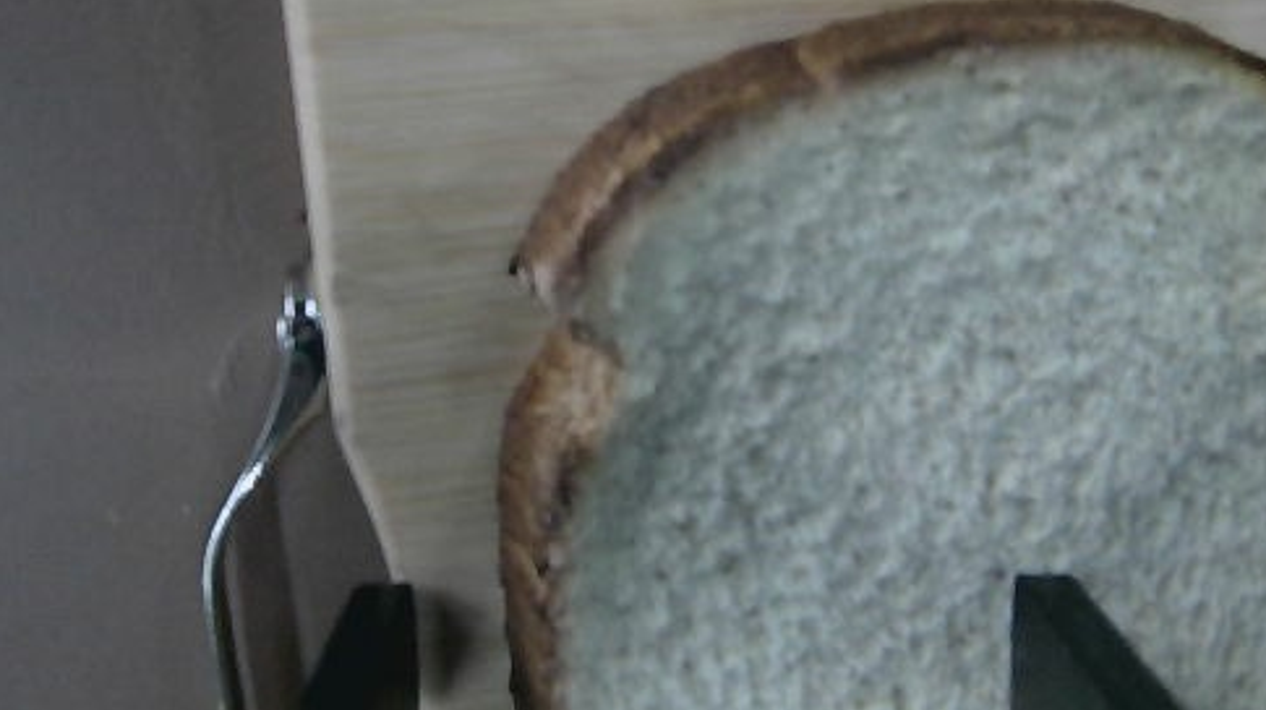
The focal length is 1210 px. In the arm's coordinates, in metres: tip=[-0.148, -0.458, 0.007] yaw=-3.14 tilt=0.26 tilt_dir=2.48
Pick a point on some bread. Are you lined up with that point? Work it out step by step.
Bread: at (930, 306)
Where the gripper would land: (710, 633)
Gap right in the picture ~ 0.021 m
Gap up in the picture ~ 0.050 m
Picture right, in the arm's axes = (cos(yaw), sin(yaw)) = (cos(-3.14), sin(-3.14)) = (-1.000, -0.002)
Picture up, in the arm's axes = (-sin(yaw), cos(yaw)) = (0.002, -1.000)
Move = gap right * picture right + gap up * picture up = 0.021 * (-1.000, -0.002) + 0.050 * (0.002, -1.000) = (-0.021, -0.050) m
Target = tip + move = (-0.148, -0.458) + (-0.021, -0.050) = (-0.169, -0.508) m
Length of the move = sqrt((-0.021)**2 + (-0.050)**2) = 0.054 m
Lined up (within 0.02 m)? 0.054 >= 0.02, so no
